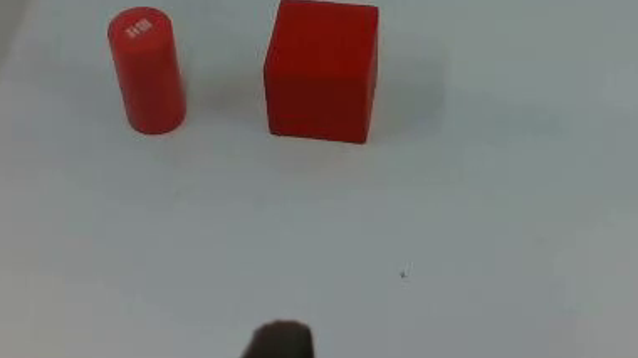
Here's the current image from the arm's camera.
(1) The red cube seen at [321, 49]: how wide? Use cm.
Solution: 4.9 cm.
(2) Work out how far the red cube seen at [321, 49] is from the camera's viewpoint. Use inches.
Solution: 18.2 in.
